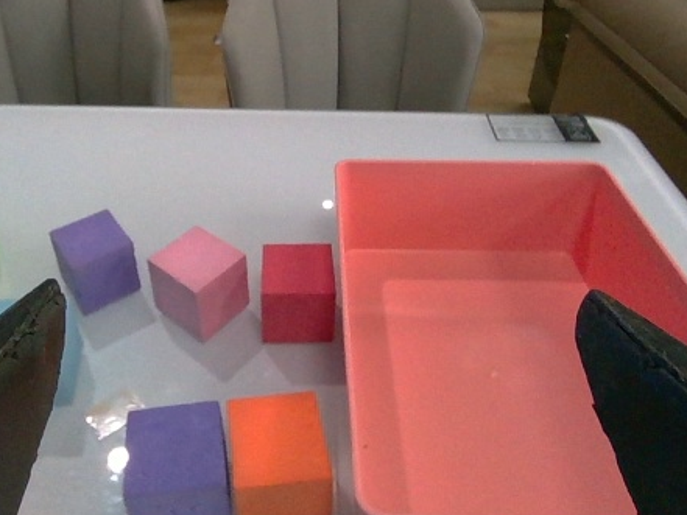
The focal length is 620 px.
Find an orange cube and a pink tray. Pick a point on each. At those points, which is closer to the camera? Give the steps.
Orange cube: pixel (281, 464), depth ~ 37.3 cm
Pink tray: pixel (472, 259), depth ~ 61.6 cm
Compare the depths: 37.3 < 61.6
Closer to the camera: orange cube
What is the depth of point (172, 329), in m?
0.56
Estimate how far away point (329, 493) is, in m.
0.38
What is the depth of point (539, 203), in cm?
59.1
